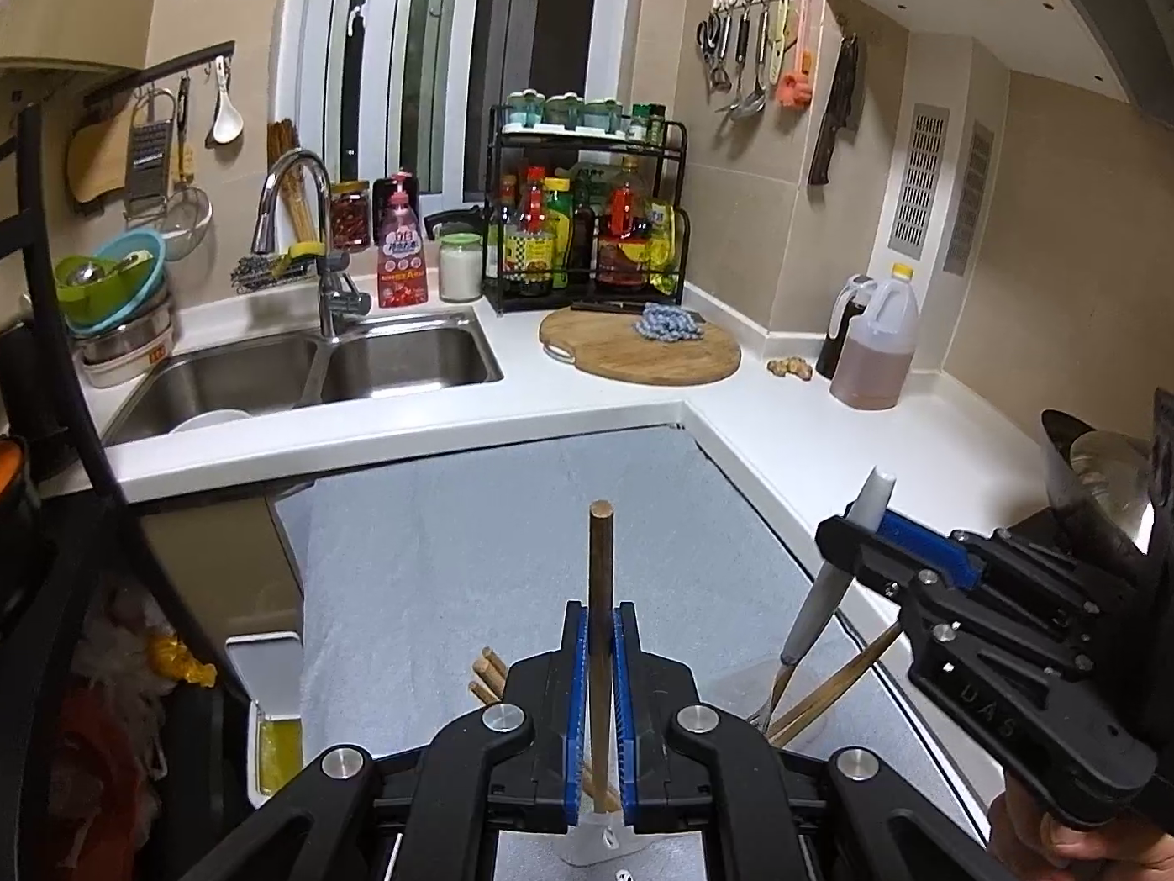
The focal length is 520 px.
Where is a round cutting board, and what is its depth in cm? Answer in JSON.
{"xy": [602, 344], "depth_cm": 82.2}
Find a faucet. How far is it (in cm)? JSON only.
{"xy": [337, 295], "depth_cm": 82.8}
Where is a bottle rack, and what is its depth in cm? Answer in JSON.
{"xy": [509, 147], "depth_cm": 83.8}
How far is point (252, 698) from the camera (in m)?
0.74
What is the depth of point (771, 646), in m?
0.45
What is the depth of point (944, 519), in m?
0.56
